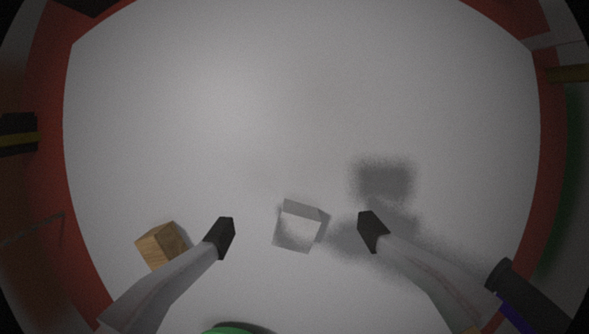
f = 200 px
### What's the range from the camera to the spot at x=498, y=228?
Approximately 7.9 in.

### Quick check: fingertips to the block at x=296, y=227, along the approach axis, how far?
Approximately 1.5 in.

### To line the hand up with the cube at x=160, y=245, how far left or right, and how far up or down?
Left 5.3 in, then down 2.0 in.

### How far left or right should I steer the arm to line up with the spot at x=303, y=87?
Right 0.3 in.

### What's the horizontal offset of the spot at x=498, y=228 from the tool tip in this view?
Right 14.1 in.

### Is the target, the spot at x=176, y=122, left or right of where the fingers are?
Left.

